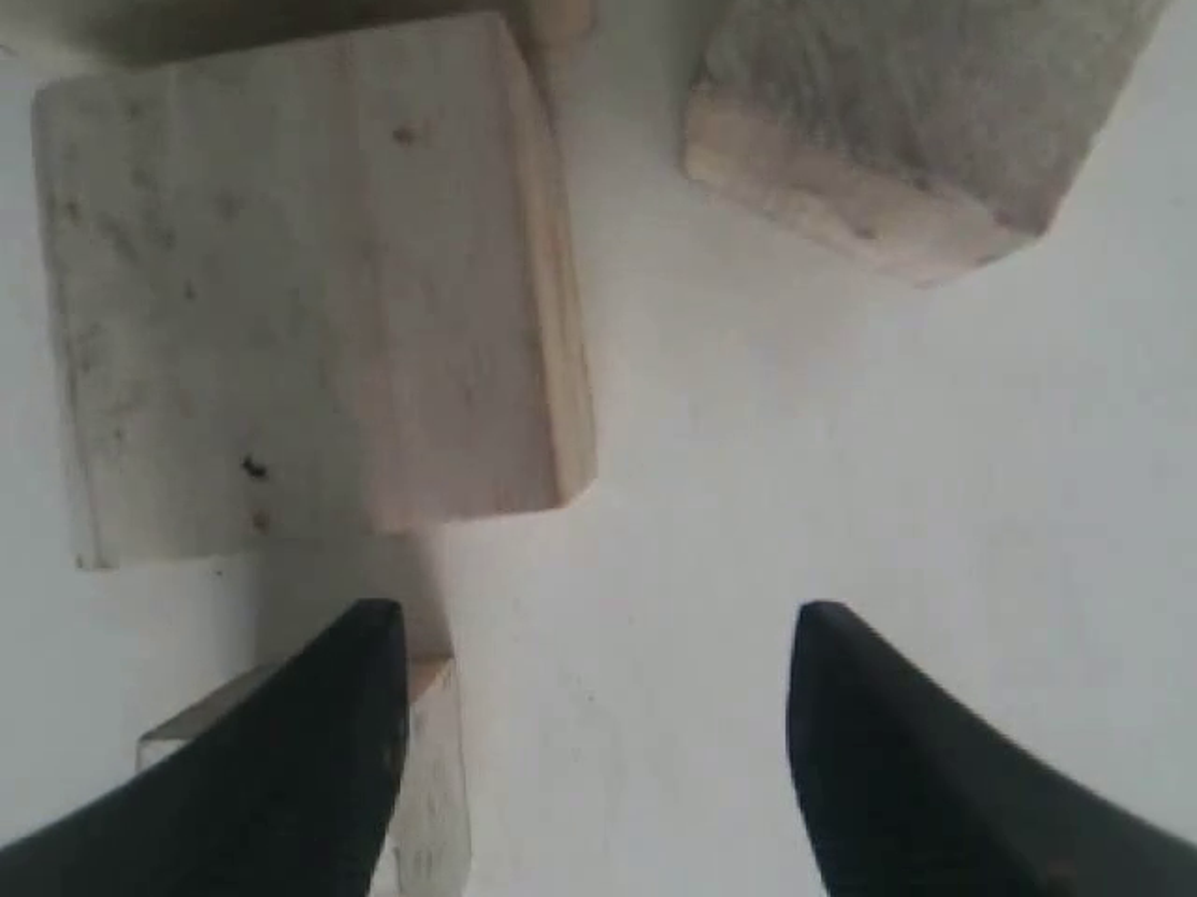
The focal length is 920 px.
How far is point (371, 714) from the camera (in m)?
0.10
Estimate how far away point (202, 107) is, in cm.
10.9
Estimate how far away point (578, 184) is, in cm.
16.6
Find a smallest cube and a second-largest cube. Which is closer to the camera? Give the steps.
Smallest cube: at (432, 787), depth ≈ 14.5 cm
Second-largest cube: at (302, 281), depth ≈ 10.8 cm
Compare the depths: 10.8 < 14.5
Closer: second-largest cube
